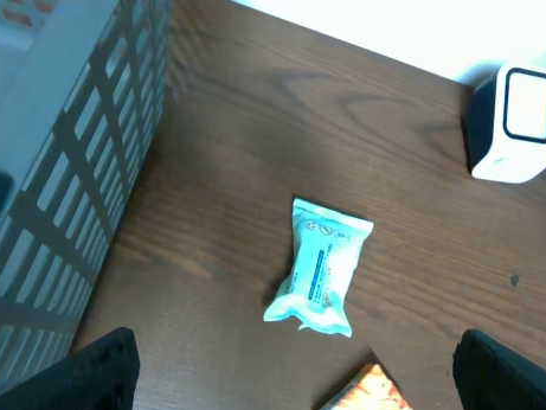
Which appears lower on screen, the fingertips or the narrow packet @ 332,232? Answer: The fingertips are lower in the photo.
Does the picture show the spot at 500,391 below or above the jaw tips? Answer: The spot at 500,391 appears below the jaw tips in the picture.
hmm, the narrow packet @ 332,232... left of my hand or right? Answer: Right, as far as I can tell.
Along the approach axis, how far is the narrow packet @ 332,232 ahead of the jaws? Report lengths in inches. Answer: Around 10.6 inches forward.
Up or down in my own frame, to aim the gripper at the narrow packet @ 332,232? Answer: Go down.
